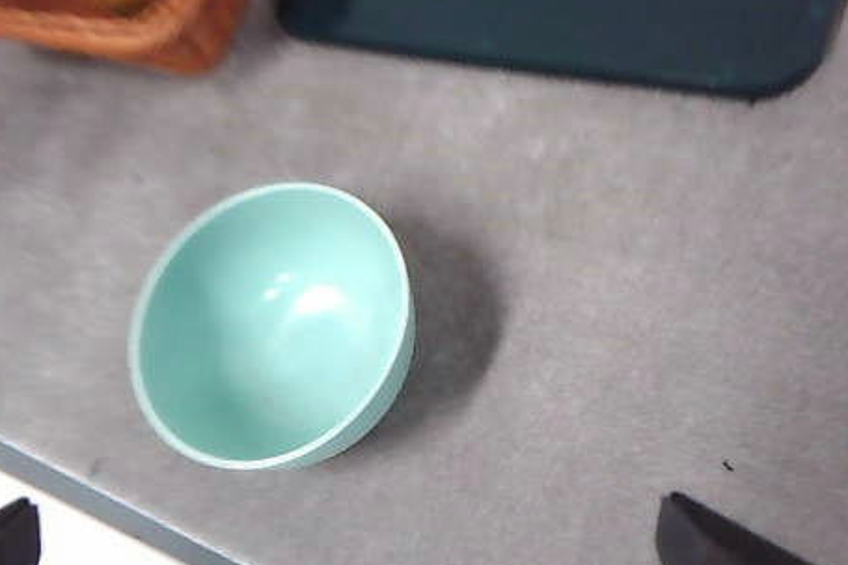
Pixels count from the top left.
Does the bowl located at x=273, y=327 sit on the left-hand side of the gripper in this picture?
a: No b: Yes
b
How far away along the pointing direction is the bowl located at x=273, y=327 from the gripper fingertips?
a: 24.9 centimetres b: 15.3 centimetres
a
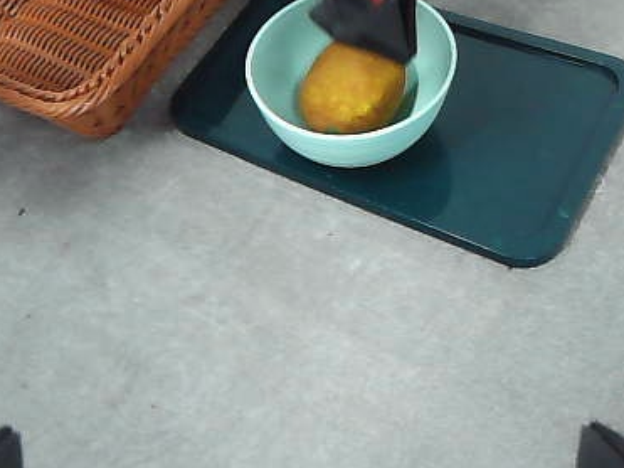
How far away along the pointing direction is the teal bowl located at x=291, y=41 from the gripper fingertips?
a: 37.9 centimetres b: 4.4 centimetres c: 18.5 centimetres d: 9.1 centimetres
a
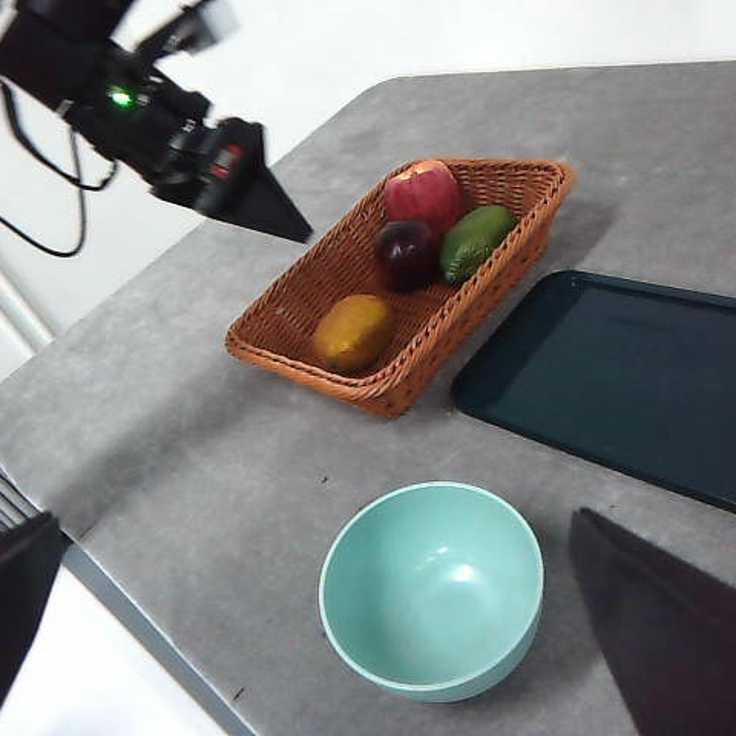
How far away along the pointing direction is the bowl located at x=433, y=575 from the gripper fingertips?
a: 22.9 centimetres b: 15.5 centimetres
a
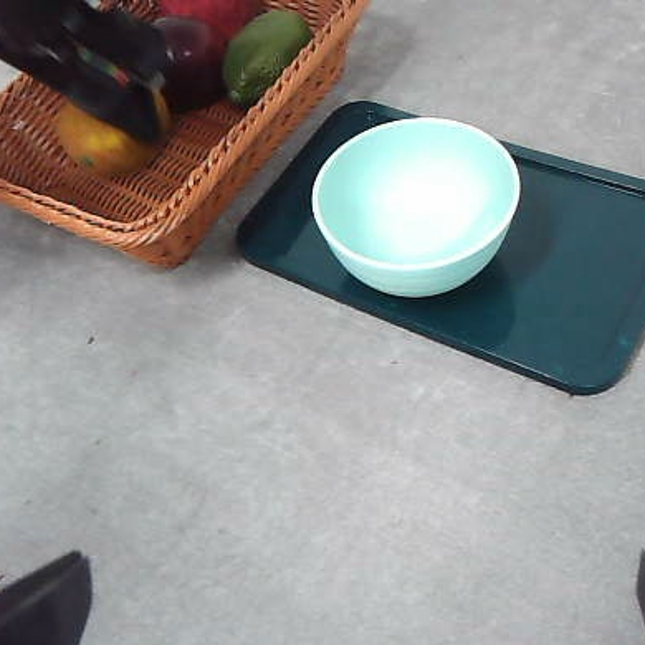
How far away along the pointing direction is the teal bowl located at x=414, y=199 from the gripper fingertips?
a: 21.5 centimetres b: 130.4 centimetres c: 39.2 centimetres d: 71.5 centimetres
c
